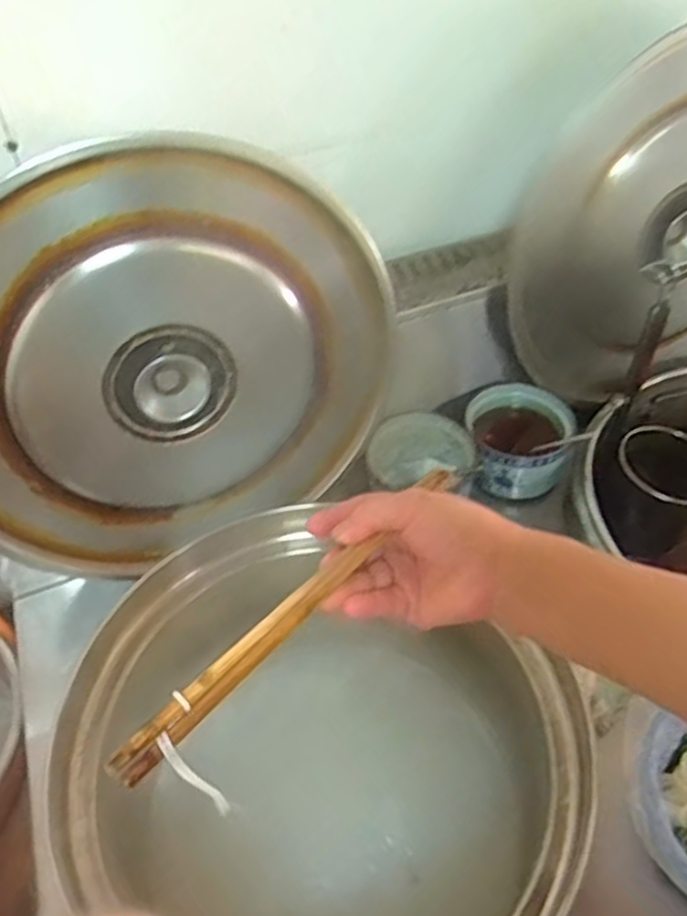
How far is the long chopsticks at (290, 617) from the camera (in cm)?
42.9
